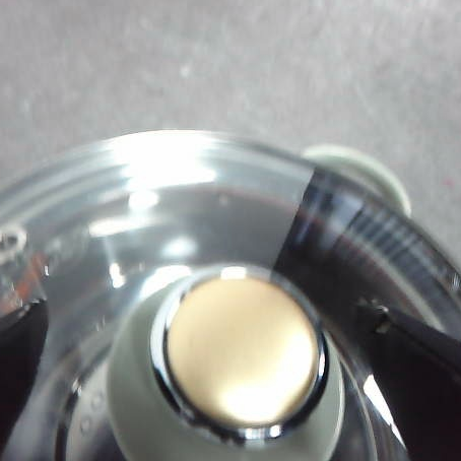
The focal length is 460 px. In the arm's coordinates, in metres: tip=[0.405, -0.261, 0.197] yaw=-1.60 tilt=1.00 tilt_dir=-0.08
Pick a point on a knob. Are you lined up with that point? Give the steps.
Knob: pixel (242, 354)
Going straight down, the gripper lands at: (202, 311)
Offset right in the image ≈ 0.010 m
Offset up in the image ≈ -0.016 m
Image right, in the arm's axes = (cos(yaw), sin(yaw)) = (cos(-1.60), sin(-1.60)) = (-0.029, -1.000)
Image up, in the arm's axes = (-sin(yaw), cos(yaw)) = (1.000, -0.029)
Move = offset right × image right + offset up × image up = 0.010 × (-0.029, -1.000) + (-0.016) × (1.000, -0.029) = (-0.016, -0.010) m
Goal = tip + move = (0.405, -0.261) + (-0.016, -0.010) = (0.389, -0.271) m
Distance to move = √((-0.016)² + (-0.010)²) = 0.019 m
Lined up (within 0.02 m)? 0.019 < 0.02, so yes
